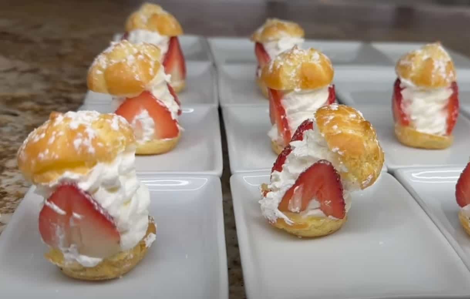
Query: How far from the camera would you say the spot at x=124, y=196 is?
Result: Around 0.385 meters.
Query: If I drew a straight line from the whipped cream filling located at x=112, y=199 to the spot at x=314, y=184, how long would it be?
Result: Estimated: 0.105 meters.
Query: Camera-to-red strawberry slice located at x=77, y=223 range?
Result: The depth is 0.373 meters.
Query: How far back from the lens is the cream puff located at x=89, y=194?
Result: Its depth is about 0.373 meters.
